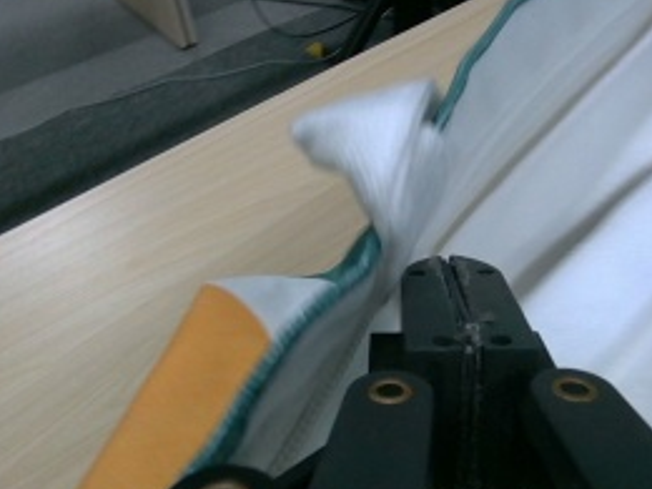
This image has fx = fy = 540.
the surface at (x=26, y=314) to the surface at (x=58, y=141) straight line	122.8cm
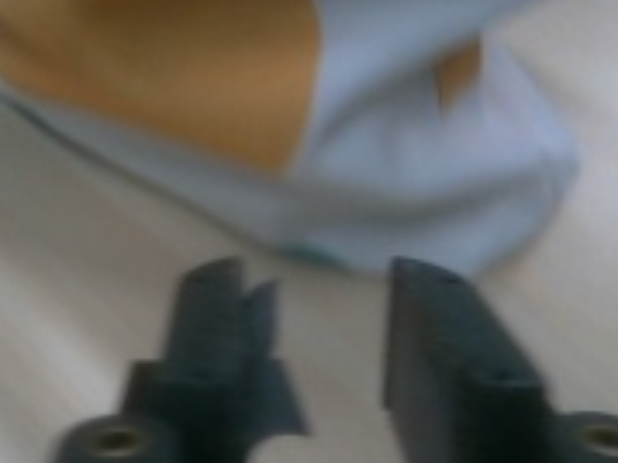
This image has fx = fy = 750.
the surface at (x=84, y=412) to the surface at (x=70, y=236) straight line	5.9cm
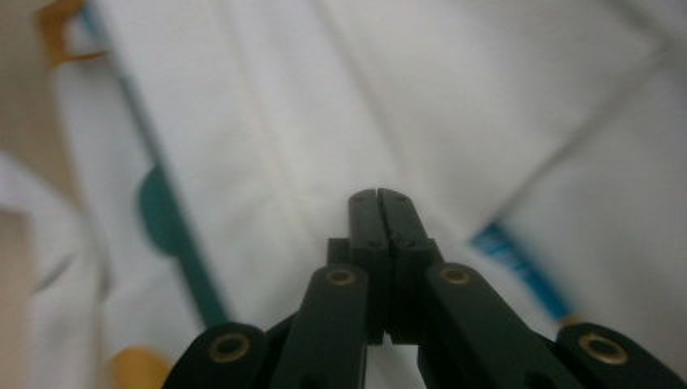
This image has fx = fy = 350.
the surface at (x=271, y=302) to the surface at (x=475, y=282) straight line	7.4cm
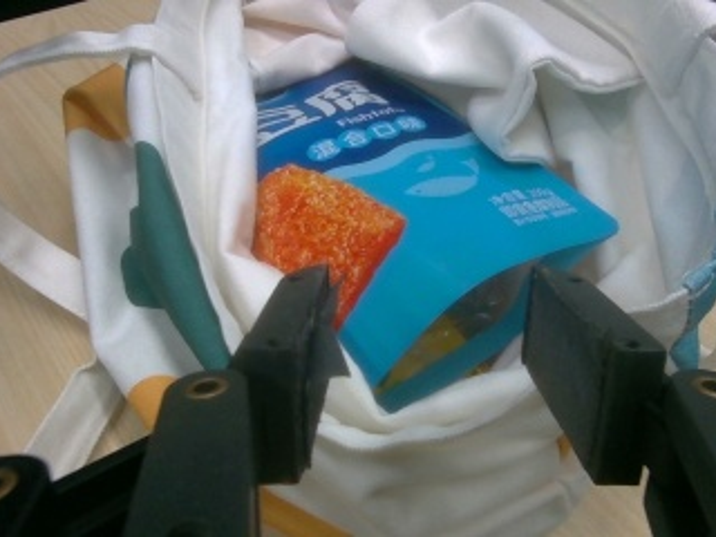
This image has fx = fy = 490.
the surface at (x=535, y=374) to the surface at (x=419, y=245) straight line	7.5cm
